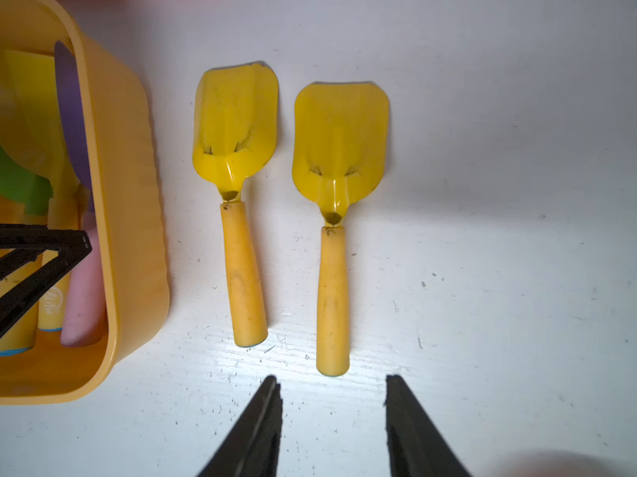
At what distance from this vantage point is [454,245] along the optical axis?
196 mm

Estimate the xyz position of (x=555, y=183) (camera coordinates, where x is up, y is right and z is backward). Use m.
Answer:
(0.037, 0.169, -0.182)

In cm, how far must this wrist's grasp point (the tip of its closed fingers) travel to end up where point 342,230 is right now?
10.6

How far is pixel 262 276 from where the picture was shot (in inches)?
8.71

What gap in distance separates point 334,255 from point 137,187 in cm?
14.7

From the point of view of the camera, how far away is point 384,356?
210 mm

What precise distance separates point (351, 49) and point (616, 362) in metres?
0.288

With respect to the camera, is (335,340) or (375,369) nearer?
(335,340)

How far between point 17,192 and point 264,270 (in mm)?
208

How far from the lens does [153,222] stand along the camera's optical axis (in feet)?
0.692

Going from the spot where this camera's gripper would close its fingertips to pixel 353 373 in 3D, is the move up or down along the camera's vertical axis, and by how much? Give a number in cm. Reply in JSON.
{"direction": "down", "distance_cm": 5.2}

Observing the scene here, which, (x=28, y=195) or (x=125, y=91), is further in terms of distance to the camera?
(x=28, y=195)

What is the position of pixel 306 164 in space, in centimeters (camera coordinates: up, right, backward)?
(4.8, -0.8, -18.7)

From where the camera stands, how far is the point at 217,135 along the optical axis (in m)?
0.192

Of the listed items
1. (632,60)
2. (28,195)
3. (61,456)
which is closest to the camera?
(632,60)

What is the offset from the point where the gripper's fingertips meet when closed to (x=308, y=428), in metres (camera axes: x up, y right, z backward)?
(-0.097, -0.013, -0.128)

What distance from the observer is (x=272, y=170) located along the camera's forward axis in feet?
0.707

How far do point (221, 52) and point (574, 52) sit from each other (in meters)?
0.259

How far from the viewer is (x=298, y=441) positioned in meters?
0.226

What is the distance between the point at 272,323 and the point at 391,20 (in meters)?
0.237

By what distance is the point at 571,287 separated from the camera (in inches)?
7.27

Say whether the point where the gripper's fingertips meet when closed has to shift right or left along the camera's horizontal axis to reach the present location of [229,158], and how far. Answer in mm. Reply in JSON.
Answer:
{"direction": "left", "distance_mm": 66}

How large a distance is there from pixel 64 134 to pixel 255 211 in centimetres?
15.4

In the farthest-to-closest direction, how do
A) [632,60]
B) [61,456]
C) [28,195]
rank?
[61,456] → [28,195] → [632,60]

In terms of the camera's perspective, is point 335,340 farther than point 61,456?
No

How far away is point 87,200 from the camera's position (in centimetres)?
22.8

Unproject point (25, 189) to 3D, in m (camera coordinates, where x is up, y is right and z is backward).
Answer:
(0.037, -0.237, -0.227)
